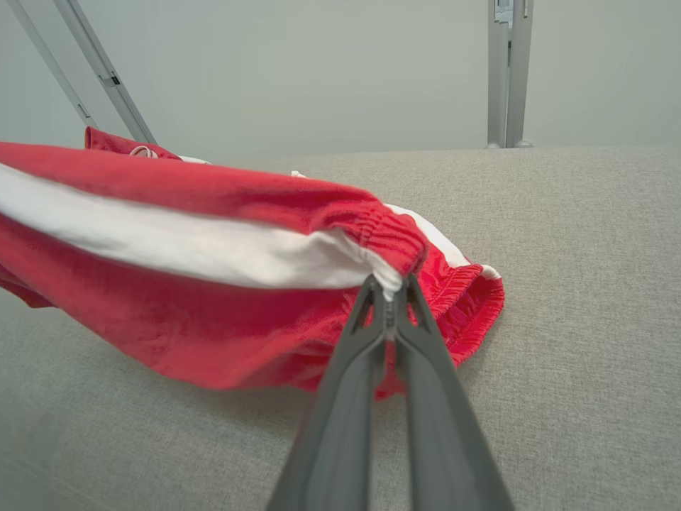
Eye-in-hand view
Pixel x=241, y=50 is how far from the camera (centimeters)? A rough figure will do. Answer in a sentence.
Pixel x=241, y=50 is at a depth of 77 cm.
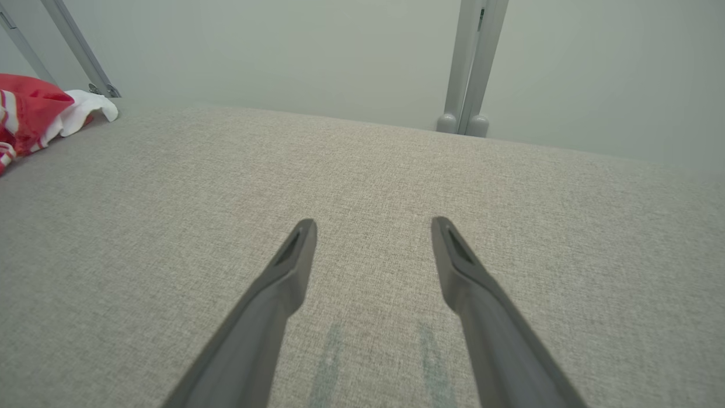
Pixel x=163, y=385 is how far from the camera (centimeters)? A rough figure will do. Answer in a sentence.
Pixel x=163, y=385 is at a depth of 13 cm.
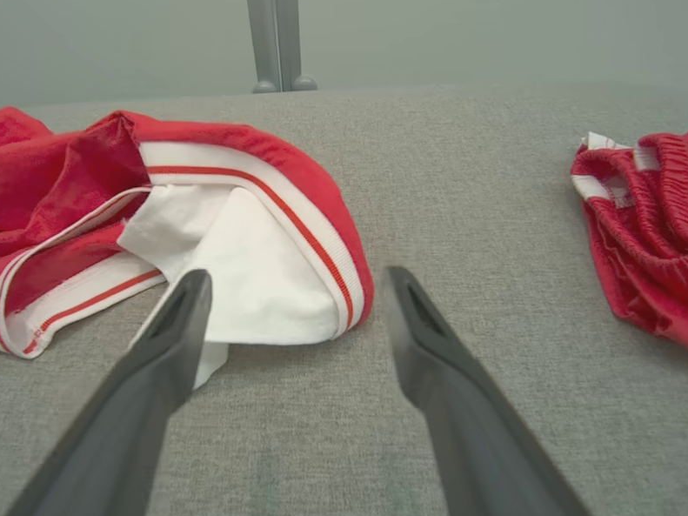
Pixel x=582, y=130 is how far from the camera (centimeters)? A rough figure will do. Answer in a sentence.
Pixel x=582, y=130 is at a depth of 32 cm.
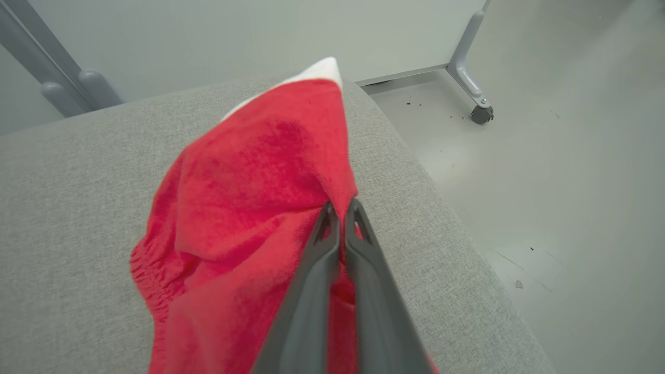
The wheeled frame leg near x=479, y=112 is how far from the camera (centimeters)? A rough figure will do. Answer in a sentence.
The wheeled frame leg near x=479, y=112 is at a depth of 68 cm.
